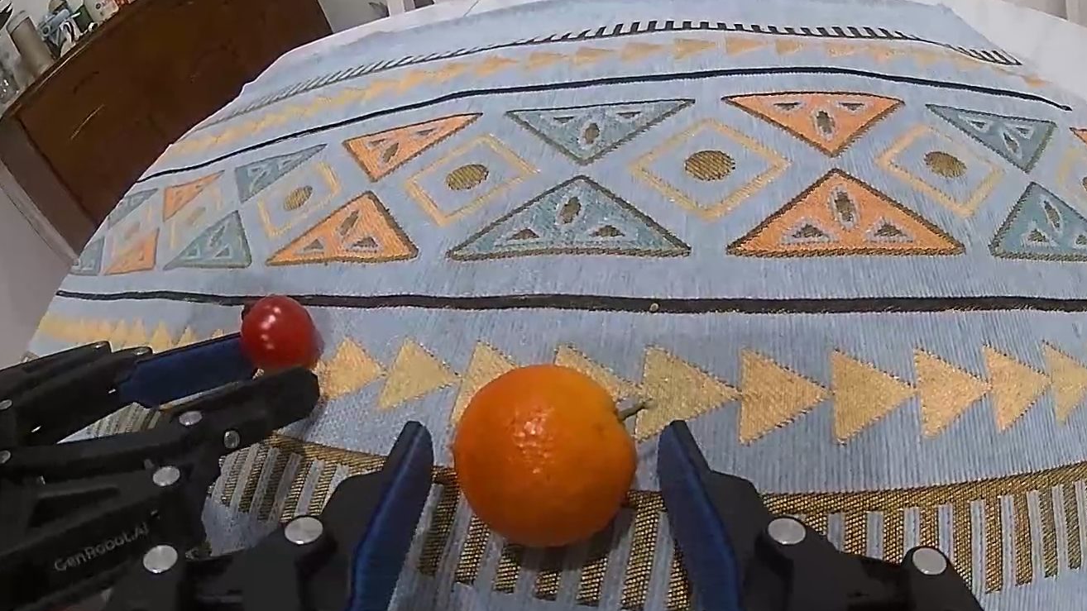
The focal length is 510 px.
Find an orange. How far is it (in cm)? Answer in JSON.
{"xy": [543, 452], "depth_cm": 9.7}
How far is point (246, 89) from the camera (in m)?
0.458
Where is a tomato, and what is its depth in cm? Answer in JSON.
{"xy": [280, 331], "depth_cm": 15.8}
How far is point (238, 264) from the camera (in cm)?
22.4
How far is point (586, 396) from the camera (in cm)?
10.6
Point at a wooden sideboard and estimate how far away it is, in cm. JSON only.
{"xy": [154, 65], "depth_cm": 91.8}
